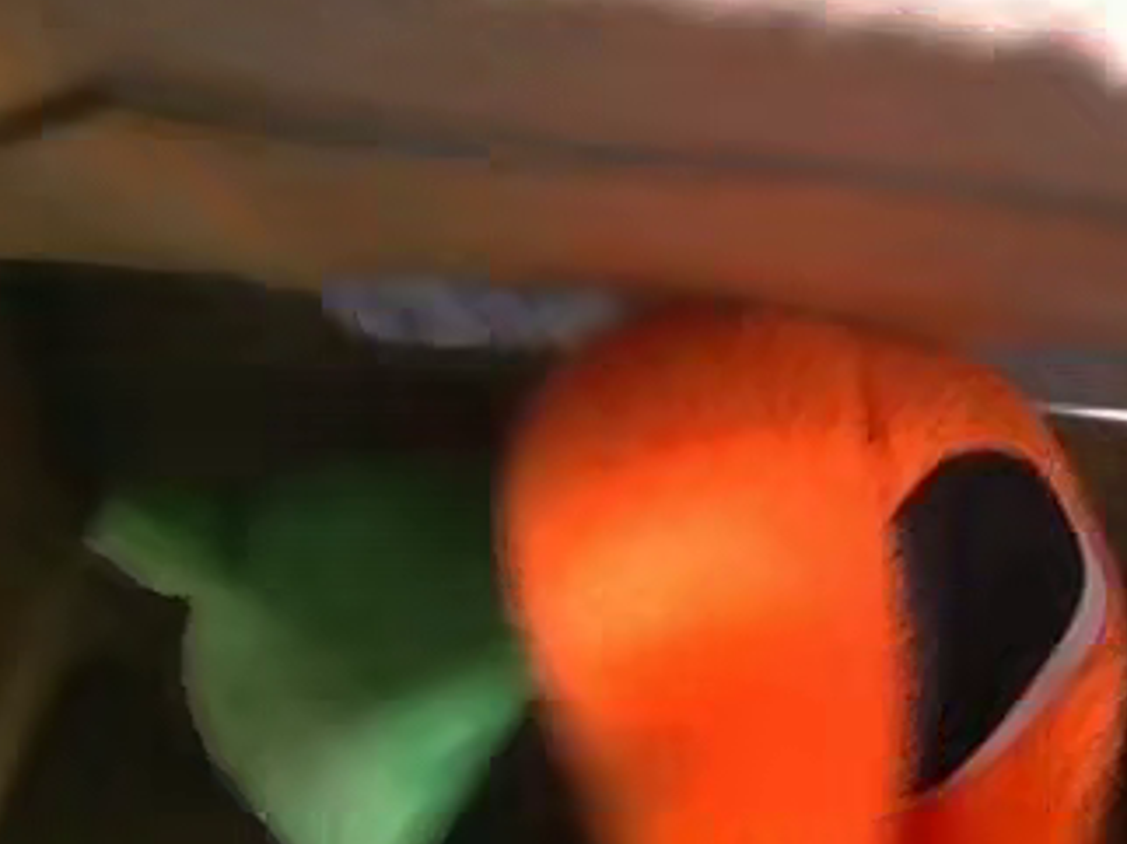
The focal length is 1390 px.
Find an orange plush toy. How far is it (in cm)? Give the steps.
Pixel: (820, 604)
Edges: (585, 802), (1116, 775)
Span in the image = √((1116 − 585)² + (802 − 775)²) = 532 px
Actual span ≈ 2.6 cm
Distance = focal length × actual span ÷ span in the image = 1390 × 2.6 ÷ 532 = 6.8 cm
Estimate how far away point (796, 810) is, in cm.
6.3
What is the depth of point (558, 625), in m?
0.066
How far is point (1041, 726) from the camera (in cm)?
6.9
